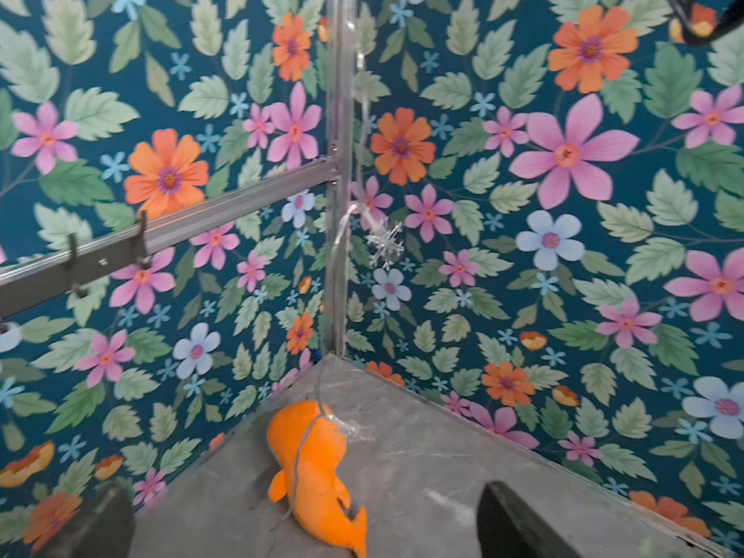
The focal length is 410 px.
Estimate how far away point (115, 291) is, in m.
0.510
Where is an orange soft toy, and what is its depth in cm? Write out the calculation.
Pixel: (321, 500)
Opposite edges: (270, 497), (338, 479)
Size in the image = sqrt((338 - 270)^2 + (497 - 479)^2) = 70 px
Physical size ≈ 10.4 cm
Depth = focal length * physical size / size in the image = 410 * 10.4 / 70 = 60.9 cm
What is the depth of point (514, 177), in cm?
59.4
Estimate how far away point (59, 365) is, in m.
0.482
